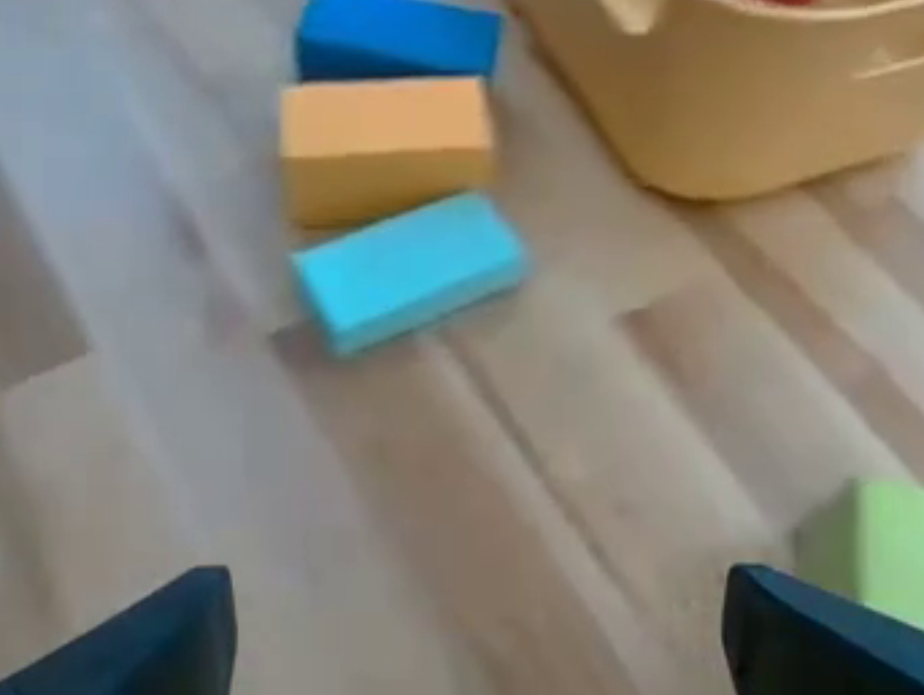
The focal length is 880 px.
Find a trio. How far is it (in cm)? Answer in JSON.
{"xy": [395, 150], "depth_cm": 24.7}
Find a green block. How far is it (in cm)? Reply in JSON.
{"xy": [898, 558], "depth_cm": 19.6}
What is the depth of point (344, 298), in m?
0.240
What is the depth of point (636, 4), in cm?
32.0
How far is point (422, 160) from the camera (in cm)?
25.1
